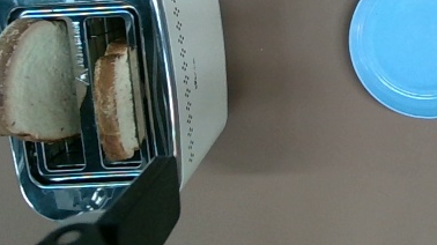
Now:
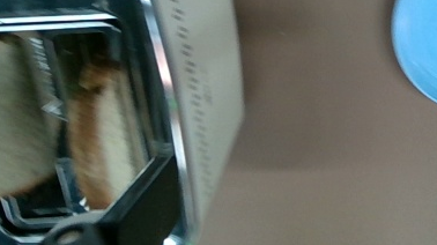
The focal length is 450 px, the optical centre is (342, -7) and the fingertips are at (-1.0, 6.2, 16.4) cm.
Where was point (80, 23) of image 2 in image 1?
[108, 11]
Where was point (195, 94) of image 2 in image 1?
[186, 74]
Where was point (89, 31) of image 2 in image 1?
[114, 16]
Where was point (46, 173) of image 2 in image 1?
[70, 133]
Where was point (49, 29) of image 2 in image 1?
[86, 15]
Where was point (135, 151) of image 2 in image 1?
[137, 110]
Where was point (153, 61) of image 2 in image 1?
[156, 41]
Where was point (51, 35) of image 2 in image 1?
[87, 20]
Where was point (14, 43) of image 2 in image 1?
[60, 25]
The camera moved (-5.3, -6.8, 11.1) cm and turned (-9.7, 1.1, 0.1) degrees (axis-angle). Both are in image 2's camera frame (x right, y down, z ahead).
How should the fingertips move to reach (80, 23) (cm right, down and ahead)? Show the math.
In image 1: (108, 11)
Lens distortion: small
Without the rotation = (108, 11) rotated by (9.7, -1.1, -0.1) degrees = (95, -65)
Shift in y = -65 − 23 = -88 px
Pixels from centre = -65 − (-7) = -58 px
Depth = (focal length × move down − pixels from centre × move ahead) ÷ shift = (450 × (-6.8) − (-58) × 11.1) ÷ (-88) = (-3060 − (-643.8)) ÷ (-88) = -2416.2 ÷ (-88) = 27.5 cm
Right of the camera ≈ -16.2 cm
Down from the camera ≈ 1.9 cm
From the fingertips = (right, down, depth) − fingertips = (-16.2, 1.9, 27.5) − (-1.0, 6.2, 16.4) = (-15.2, -4.3, 11.1) cm
Between the fingers? no
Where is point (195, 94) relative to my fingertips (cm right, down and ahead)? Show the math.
In image 1: (186, 74)
Lens distortion: small
Without the rotation = (186, 74) rotated by (9.7, -1.1, -0.1) degrees = (179, -2)
Shift in y = -2 − 94 = -96 px
Pixels from centre = -2 − (-7) = 5 px
Depth = (focal length × move down − pixels from centre × move ahead) ÷ shift = (450 × (-6.8) − 5 × 11.1) ÷ (-96) = (-3060 − 55.5) ÷ (-96) = -3115.5 ÷ (-96) = 32.5 cm
Right of the camera = (x − centre x) × depth ÷ focal length = (195 − 342) × 32.5 ÷ 450 = -10.6 cm
Down from the camera = (y − centre y) × depth ÷ focal length = (94 − (-7)) × 32.5 ÷ 450 = 7.3 cm
From the fingertips = (right, down, depth) − fingertips = (-10.6, 7.3, 32.5) − (-1.0, 6.2, 16.4) = (-9.6, 1.1, 16.1) cm
Between the fingers? no
